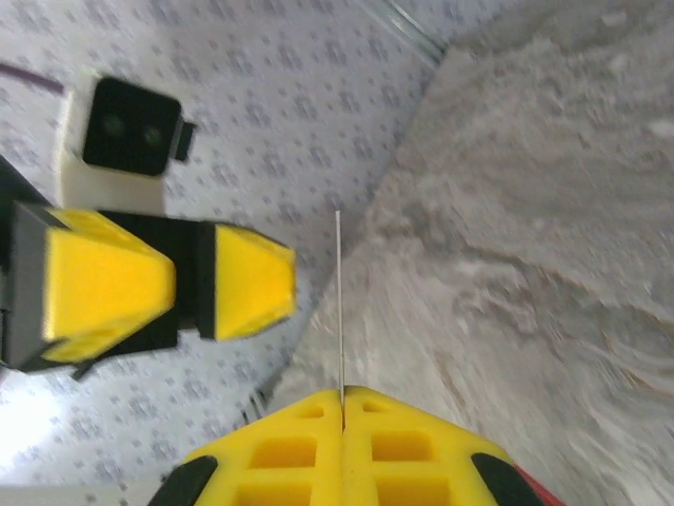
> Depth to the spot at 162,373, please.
676 millimeters
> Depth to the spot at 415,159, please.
638 millimeters
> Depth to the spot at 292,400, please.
610 millimeters
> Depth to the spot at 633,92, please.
351 millimeters
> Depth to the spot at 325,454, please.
64 millimeters
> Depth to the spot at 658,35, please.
357 millimeters
